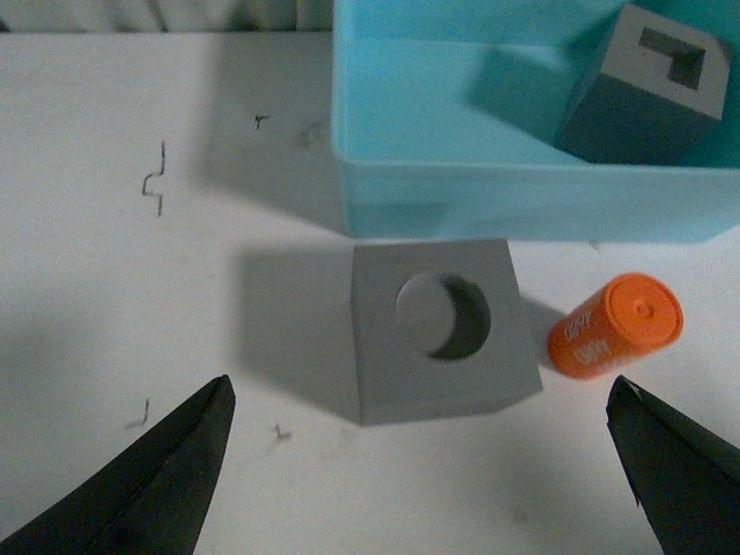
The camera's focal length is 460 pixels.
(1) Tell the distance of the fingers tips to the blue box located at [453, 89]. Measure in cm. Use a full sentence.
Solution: Measured from the fingertips, the blue box located at [453, 89] is 38 centimetres away.
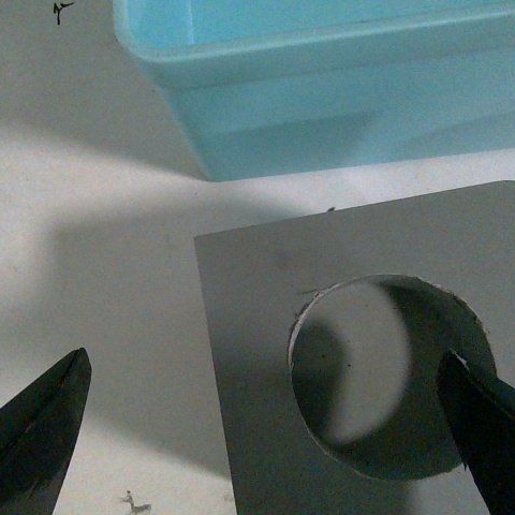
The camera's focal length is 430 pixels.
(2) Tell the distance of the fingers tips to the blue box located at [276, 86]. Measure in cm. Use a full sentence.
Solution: Measured from the fingertips, the blue box located at [276, 86] is 7 centimetres away.
